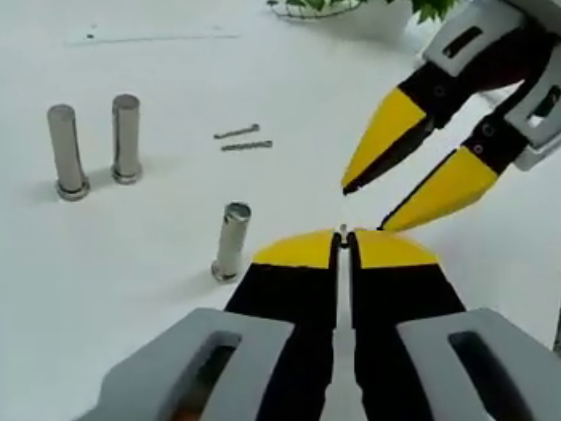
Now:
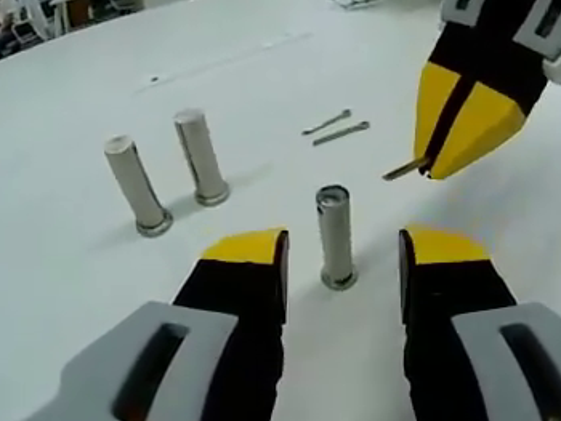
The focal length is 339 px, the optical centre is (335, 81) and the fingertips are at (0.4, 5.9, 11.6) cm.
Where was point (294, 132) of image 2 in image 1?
[206, 132]
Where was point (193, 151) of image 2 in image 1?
[122, 131]
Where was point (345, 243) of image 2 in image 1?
[237, 249]
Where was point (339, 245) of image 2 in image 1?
[232, 250]
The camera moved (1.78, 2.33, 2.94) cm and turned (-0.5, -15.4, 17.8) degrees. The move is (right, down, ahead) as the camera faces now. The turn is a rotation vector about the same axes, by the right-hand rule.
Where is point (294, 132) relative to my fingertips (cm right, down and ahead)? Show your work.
Match in image 1: (206, 132)
Lens distortion: too large to triangulate
Estimated depth ≈ 28.7 cm
Right of the camera ≈ -3.6 cm
Down from the camera ≈ 4.4 cm
From the fingertips = (right, down, depth) - fingertips = (-3.6, 4.4, 28.7) - (0.4, 5.9, 11.6) = (-4.0, -1.5, 17.1) cm
Would closing now pinch that exact spot? no
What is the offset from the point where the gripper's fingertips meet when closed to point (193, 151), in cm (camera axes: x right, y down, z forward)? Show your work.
Match in image 1: (122, 131)
Lens distortion: too large to triangulate
Estimated depth ≈ 18.9 cm
Right of the camera ≈ -8.6 cm
Down from the camera ≈ 4.2 cm
From the fingertips = (right, down, depth) - fingertips = (-8.6, 4.2, 18.9) - (0.4, 5.9, 11.6) = (-9.0, -1.7, 7.3) cm
Would closing now pinch that exact spot? no
